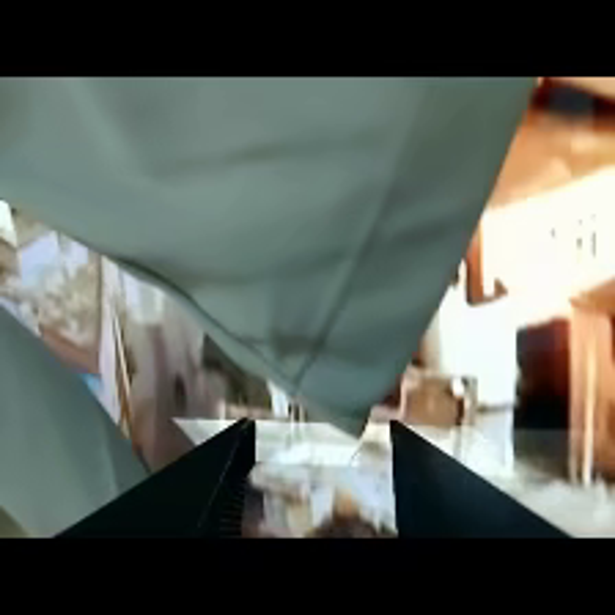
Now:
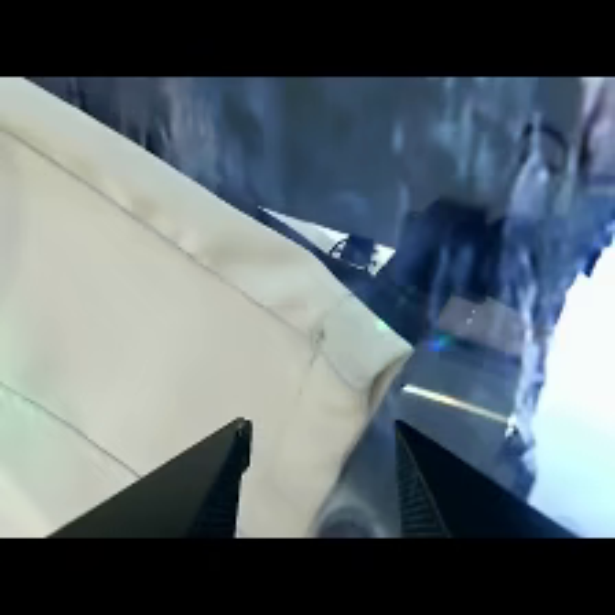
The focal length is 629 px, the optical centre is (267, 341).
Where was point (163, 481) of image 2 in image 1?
on the gripper
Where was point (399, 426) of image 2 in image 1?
on the gripper
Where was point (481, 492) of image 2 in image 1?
on the gripper
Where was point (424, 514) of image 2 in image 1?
on the gripper
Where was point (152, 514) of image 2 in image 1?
on the gripper
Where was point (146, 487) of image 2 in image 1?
on the gripper
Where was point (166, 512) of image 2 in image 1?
on the gripper
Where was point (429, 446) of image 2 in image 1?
on the gripper
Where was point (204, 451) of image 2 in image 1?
on the gripper
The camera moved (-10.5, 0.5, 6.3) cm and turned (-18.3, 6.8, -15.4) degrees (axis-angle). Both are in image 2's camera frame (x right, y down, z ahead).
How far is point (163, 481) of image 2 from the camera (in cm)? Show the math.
Same point in image 1: it moves with the camera, so can't triangulate
Depth: about 12.5 cm
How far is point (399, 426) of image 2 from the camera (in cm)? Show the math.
Same point in image 1: it moves with the camera, so can't triangulate
Depth: about 15.9 cm
